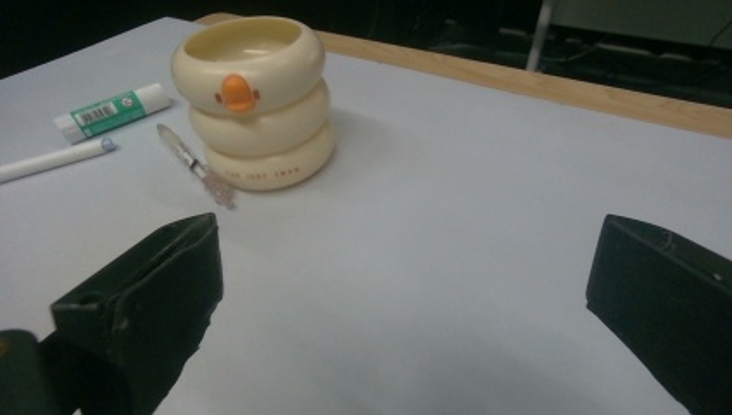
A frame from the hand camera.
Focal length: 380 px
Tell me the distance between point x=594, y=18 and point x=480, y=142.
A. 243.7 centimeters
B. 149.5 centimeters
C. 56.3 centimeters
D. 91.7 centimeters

B

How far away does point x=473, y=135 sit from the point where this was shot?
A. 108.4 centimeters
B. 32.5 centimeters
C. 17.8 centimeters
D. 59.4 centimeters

B

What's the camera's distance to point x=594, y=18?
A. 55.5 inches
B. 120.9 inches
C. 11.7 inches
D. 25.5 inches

A

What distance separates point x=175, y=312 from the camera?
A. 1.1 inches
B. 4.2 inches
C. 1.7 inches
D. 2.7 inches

D

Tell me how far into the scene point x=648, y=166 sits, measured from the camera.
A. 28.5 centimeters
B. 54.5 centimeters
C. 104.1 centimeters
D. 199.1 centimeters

A

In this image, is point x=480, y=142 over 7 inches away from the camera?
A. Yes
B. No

A

